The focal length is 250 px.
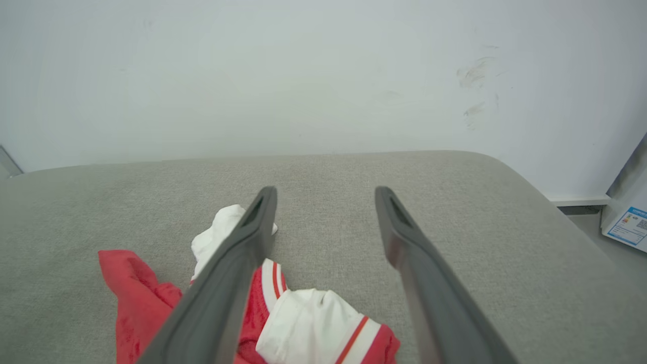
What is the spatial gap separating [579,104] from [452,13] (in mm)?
418

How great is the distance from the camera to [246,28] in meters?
0.525

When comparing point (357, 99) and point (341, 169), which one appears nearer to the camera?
point (341, 169)

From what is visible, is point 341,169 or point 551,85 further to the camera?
point 551,85

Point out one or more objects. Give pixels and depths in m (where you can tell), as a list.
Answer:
- garment (308, 328): 0.177 m
- labelled white box (629, 227)

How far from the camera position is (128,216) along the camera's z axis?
0.346 m

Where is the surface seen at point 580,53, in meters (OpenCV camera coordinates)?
(0.588, -0.285, 0.529)

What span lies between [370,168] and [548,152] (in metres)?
0.596

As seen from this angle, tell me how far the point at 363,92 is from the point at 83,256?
1.905ft

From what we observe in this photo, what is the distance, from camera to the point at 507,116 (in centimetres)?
61.4

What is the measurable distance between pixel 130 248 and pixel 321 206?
244 mm

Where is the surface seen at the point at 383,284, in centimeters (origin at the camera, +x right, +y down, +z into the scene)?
(6.1, 10.6, 24.5)

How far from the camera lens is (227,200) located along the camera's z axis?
1.197 ft

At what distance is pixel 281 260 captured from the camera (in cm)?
27.2

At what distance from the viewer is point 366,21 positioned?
515 mm

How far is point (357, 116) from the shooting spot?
2.051 feet

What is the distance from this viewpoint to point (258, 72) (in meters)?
0.574

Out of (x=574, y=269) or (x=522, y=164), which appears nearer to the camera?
(x=574, y=269)
